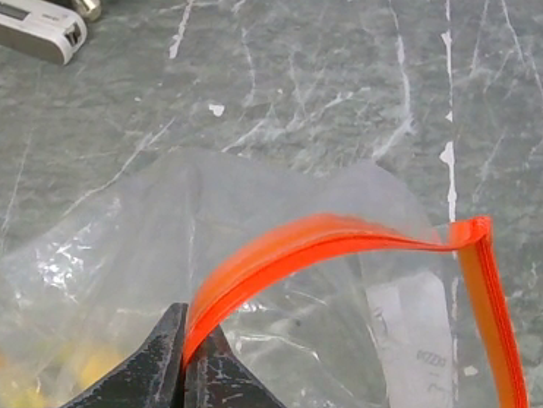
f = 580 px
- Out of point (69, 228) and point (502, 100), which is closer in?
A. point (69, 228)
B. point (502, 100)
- A.
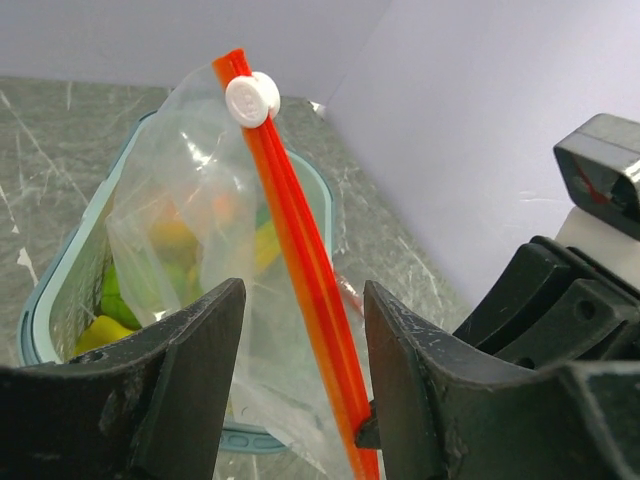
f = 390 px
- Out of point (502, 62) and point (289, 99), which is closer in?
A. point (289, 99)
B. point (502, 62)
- B.
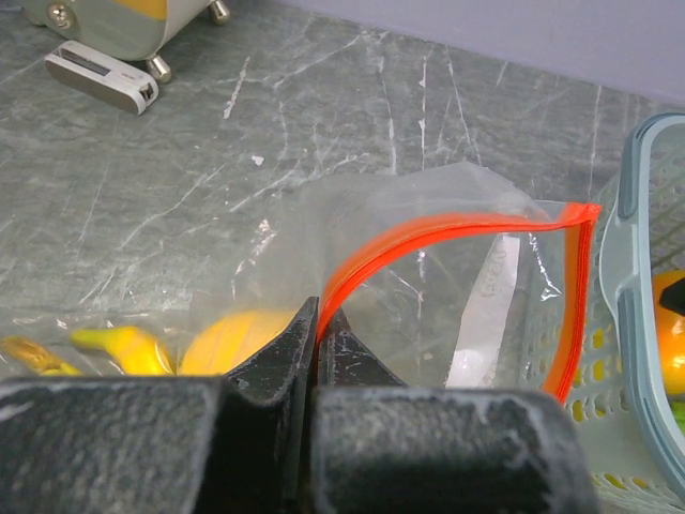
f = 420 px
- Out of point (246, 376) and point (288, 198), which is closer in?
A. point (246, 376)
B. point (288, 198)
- A.
